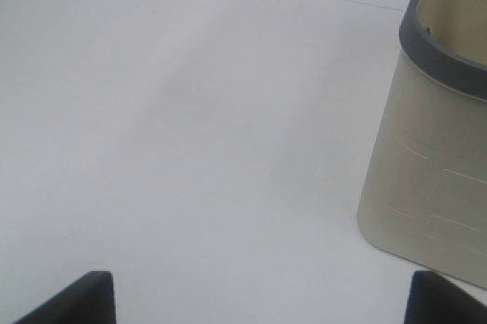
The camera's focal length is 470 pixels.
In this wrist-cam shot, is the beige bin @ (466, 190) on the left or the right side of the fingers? Right
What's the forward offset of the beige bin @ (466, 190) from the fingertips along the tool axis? Around 7.5 in
